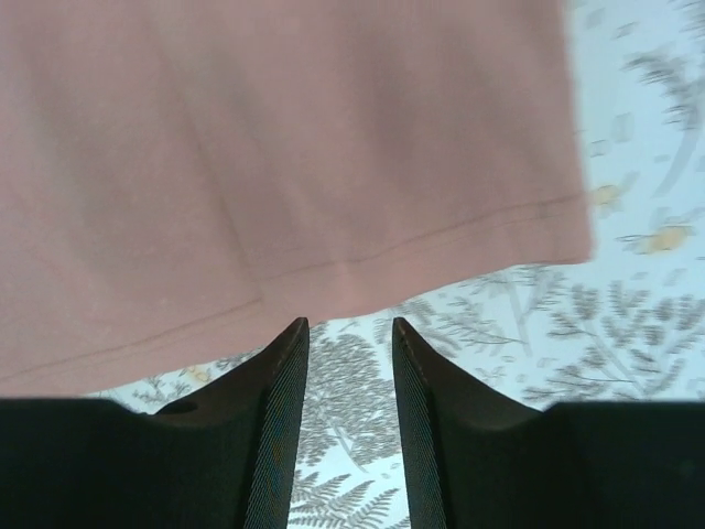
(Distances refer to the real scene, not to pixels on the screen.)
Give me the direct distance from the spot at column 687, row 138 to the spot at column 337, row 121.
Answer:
145 mm
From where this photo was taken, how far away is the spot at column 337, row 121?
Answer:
173 mm
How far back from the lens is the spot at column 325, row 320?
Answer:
223 mm
